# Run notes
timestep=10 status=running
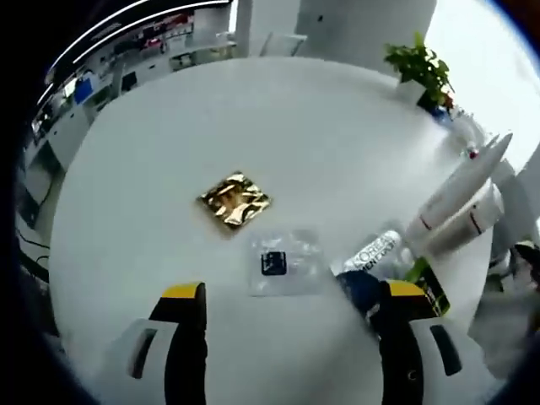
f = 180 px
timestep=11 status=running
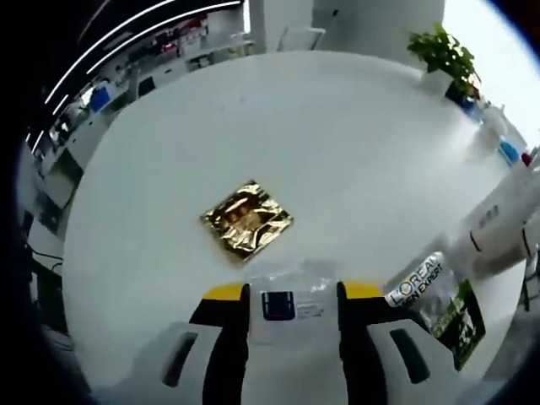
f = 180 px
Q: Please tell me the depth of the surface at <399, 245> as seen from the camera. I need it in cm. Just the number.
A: 13.7
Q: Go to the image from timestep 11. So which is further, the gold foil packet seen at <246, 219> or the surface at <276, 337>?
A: gold foil packet seen at <246, 219>
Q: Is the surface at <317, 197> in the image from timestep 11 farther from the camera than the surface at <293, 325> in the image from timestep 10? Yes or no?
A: yes
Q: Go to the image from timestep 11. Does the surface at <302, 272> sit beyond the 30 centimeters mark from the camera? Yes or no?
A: no
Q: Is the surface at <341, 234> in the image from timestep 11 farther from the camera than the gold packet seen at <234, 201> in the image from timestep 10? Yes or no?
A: no
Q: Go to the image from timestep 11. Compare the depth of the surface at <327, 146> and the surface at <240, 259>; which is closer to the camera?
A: surface at <240, 259>
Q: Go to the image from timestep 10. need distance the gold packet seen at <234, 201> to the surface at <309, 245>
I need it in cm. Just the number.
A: 9.3
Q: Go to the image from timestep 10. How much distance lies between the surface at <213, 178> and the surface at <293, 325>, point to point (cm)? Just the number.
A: 18.2
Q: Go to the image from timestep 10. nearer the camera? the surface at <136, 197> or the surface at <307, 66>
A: surface at <136, 197>
